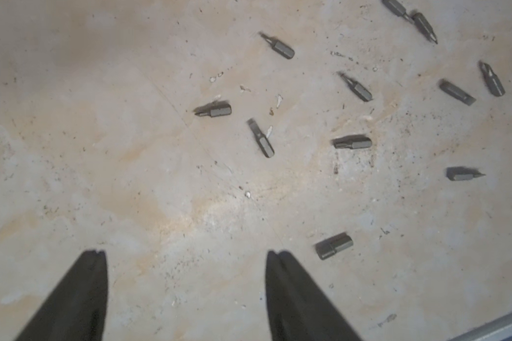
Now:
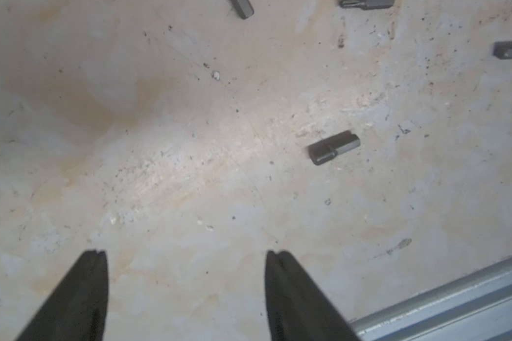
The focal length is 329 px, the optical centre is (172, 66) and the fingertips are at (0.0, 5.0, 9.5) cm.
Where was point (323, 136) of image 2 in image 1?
[325, 236]
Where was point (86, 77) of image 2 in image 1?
[157, 197]
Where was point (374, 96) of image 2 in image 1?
[362, 207]
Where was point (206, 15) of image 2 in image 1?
[241, 154]
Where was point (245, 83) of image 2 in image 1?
[268, 199]
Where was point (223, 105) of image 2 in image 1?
[253, 216]
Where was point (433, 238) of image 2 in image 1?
[413, 314]
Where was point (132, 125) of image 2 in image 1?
[188, 231]
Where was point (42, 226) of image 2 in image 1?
[120, 306]
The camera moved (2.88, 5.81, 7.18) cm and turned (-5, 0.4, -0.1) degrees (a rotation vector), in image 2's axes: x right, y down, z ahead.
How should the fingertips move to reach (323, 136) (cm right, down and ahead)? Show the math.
In image 1: (325, 236)
Lens distortion: small, but non-square pixels can throw off triangulation
Depth: about 16.8 cm
Right of the camera: about 7.7 cm
Down from the camera: about 3.3 cm
From the fingertips = (right, down, depth) - fingertips = (7.7, 3.3, 16.8) - (0.0, 5.0, 9.5) = (7.7, -1.7, 7.3) cm
Is that point where the fingertips would close? no
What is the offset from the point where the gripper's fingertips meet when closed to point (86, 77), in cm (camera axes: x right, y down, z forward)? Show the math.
In image 1: (157, 197)
Lens distortion: small, but non-square pixels can throw off triangulation
Depth: about 15.6 cm
Right of the camera = (x - centre x) * depth / focal length = (86 - 172) * 15.6 / 329 = -4.1 cm
Down from the camera = (y - centre y) * depth / focal length = (77 - 66) * 15.6 / 329 = 0.5 cm
From the fingertips = (right, down, depth) - fingertips = (-4.1, 0.5, 15.6) - (0.0, 5.0, 9.5) = (-4.1, -4.5, 6.1) cm
Is that point where the fingertips would close? no
